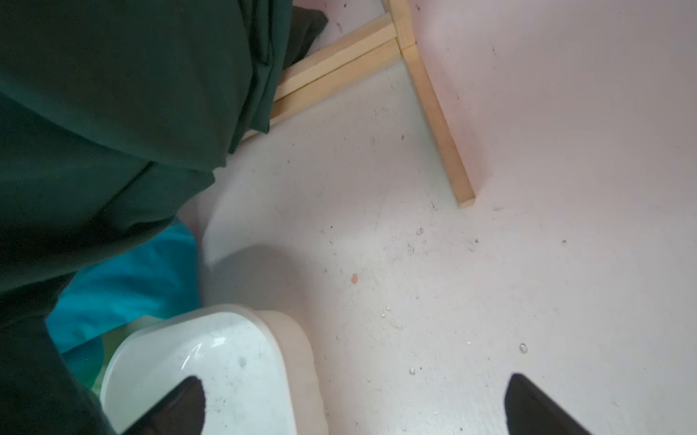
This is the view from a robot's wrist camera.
Which has the lower depth value, the spot at pixel x=560, y=337 or the spot at pixel x=542, y=47?
spot at pixel x=560, y=337
What is the direct line distance between the spot at pixel x=542, y=47 and the table @ x=553, y=226? I need it in mm.
130
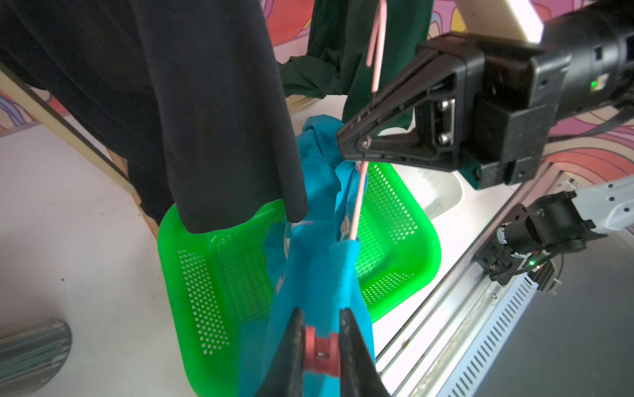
Which has the lower depth value, the red-pink clothespin @ x=320, y=351 or the spot at pixel x=489, y=312?
red-pink clothespin @ x=320, y=351
What is the direct line distance between the spot at pixel x=206, y=204 and the red-pink clothespin @ x=320, y=351? I need it in mm.
158
